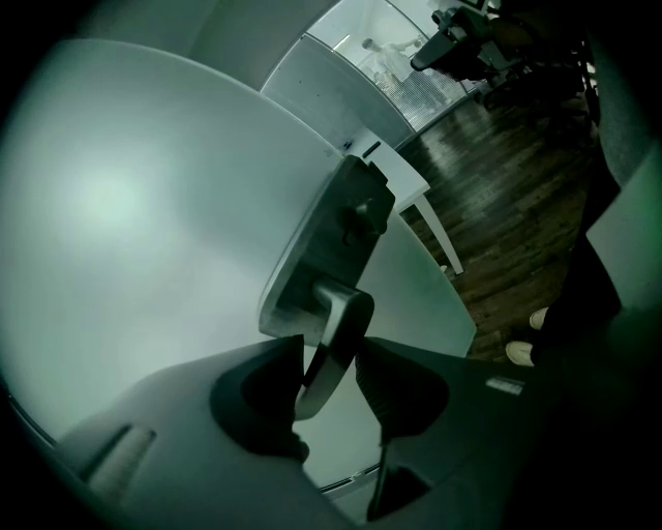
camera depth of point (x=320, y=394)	7.9 cm.
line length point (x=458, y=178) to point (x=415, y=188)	123.7 cm.
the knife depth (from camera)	Knife not found.
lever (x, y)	(x=333, y=341)
